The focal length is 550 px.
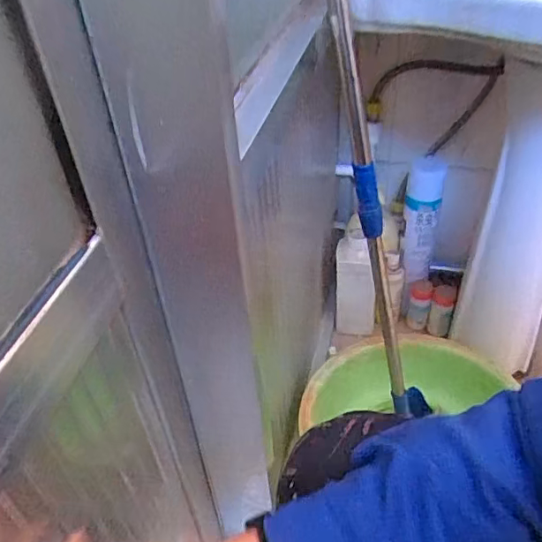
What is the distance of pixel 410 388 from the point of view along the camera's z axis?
96.2 centimetres

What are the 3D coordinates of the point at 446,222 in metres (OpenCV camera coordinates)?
(0.344, -0.094, 1.073)

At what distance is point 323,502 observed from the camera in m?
0.357

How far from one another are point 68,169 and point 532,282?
86.2 centimetres

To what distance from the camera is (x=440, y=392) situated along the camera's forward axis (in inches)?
38.03

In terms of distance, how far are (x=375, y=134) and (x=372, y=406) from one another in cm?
50.5

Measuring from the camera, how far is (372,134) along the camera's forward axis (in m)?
1.034

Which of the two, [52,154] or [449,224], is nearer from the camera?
[52,154]

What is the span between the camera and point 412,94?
1001 millimetres

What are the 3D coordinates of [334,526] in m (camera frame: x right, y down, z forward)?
(0.040, 0.162, 0.347)

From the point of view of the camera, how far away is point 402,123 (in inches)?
41.64

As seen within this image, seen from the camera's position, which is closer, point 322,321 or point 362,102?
point 362,102

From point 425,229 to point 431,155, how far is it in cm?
14.9

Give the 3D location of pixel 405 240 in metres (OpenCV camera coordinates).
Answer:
(0.254, -0.057, 1.029)

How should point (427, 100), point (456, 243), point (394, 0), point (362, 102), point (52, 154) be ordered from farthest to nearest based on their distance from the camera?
point (456, 243)
point (427, 100)
point (362, 102)
point (394, 0)
point (52, 154)

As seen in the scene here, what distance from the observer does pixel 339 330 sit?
1.116m

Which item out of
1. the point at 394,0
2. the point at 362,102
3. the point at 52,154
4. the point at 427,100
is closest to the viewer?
the point at 52,154

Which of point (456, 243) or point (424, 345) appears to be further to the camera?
point (456, 243)

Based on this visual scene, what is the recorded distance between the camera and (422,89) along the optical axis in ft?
3.281

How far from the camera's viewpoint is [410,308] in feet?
3.601

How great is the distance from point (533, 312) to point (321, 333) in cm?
39.5

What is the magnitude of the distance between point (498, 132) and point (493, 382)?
46.4 centimetres

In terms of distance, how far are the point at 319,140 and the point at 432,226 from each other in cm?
26.9
